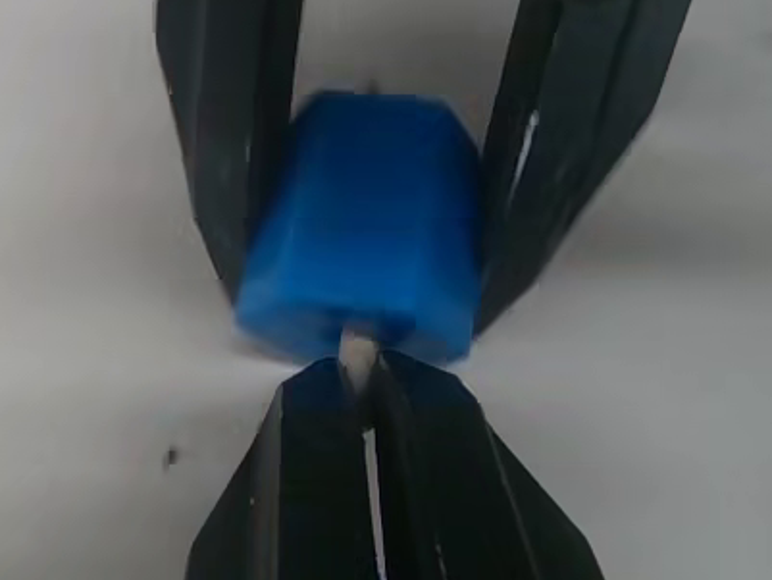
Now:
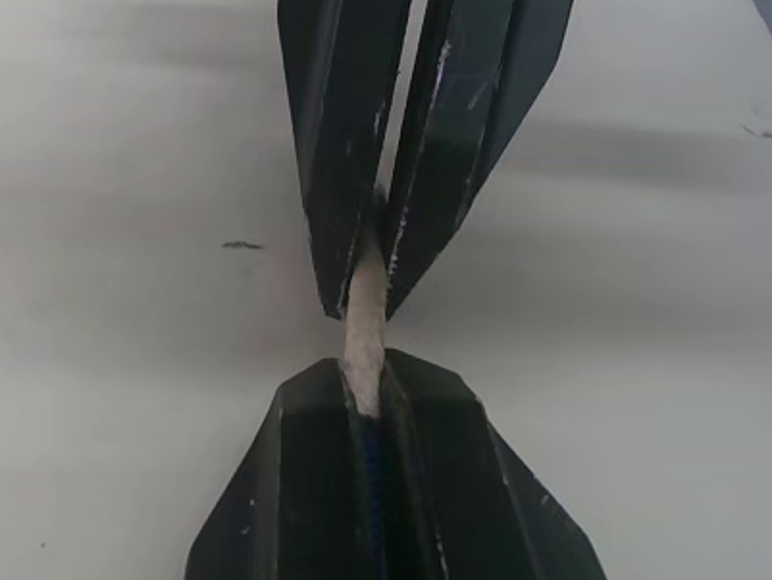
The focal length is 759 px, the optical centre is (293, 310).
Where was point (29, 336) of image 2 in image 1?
[24, 294]
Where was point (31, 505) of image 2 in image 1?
[33, 452]
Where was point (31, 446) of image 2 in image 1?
[30, 399]
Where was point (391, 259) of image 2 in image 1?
moved
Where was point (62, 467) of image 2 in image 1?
[56, 419]
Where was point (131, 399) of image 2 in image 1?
[111, 358]
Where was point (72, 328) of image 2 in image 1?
[59, 287]
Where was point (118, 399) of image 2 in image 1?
[100, 358]
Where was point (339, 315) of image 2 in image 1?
moved
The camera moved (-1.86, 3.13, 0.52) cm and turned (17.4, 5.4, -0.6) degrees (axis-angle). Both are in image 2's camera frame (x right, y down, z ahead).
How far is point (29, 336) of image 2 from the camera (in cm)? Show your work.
Match in image 1: (24, 294)
Lens distortion: small
With the camera's turn undone = (24, 294) rotated by (-17.4, -5.4, 0.6) degrees = (-74, 531)
Disparity in y = 531 − 336 = 195 px
Pixels from centre = 531 − 310 = 221 px
Depth = (focal length × move down − pixels from centre × move ahead) ÷ disparity = (759 × 3.13 − 221 × 0.52) ÷ 195 = (2375.67 − 114.92) ÷ 195 = 2260.75 ÷ 195 = 11.6 cm
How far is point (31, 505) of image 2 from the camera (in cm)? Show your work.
Match in image 1: (33, 452)
Lens distortion: small
With the camera's turn undone = (33, 452) rotated by (-17.4, -5.4, 0.6) degrees = (-89, 722)
Disparity in y = 722 − 505 = 217 px
Pixels from centre = 722 − 310 = 412 px
Depth = (focal length × move down − pixels from centre × move ahead) ÷ disparity = (759 × 3.13 − 412 × 0.52) ÷ 217 = (2375.67 − 214.24) ÷ 217 = 2161.43 ÷ 217 = 10.0 cm
